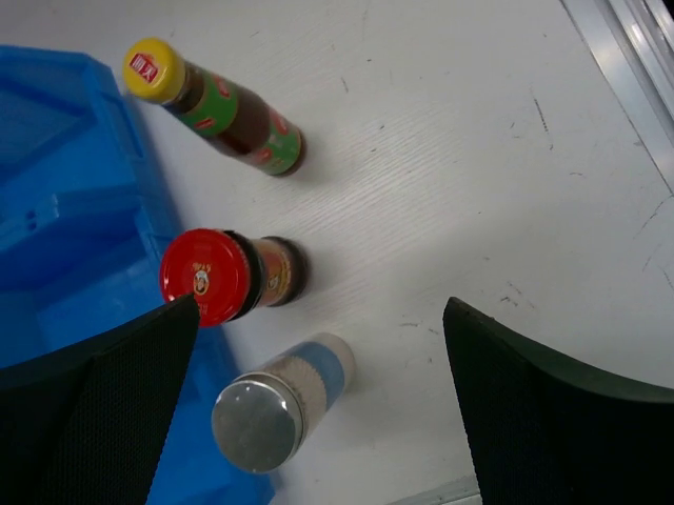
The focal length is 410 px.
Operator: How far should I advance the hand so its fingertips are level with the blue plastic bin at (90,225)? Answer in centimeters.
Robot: about 17.3 centimeters
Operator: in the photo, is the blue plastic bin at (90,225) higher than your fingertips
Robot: yep
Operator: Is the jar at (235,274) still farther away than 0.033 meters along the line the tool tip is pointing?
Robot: yep
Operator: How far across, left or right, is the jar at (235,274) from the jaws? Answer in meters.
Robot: 0.060 meters left
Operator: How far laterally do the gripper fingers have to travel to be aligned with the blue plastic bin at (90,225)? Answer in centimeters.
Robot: 21.8 centimeters left
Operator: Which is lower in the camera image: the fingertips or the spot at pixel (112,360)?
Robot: the spot at pixel (112,360)
